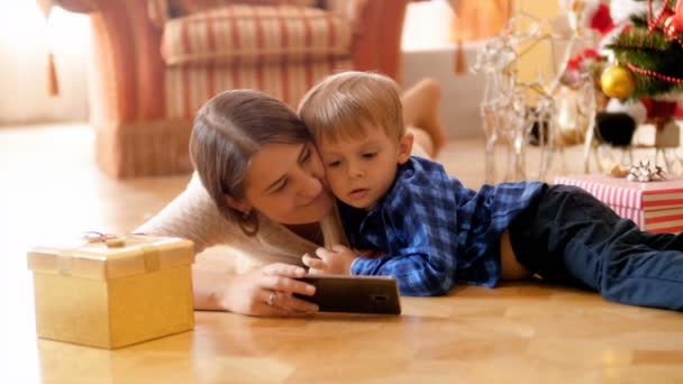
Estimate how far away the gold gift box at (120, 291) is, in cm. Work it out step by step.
Endpoints: (34, 291), (193, 291)
Physical size ≈ 21.7 cm
Apparent size = 193 - 34 = 159 px
Focal length ≈ 1690 px
Depth = focal length · physical size / apparent size = 1690 · 21.7 / 159 = 230.6 cm
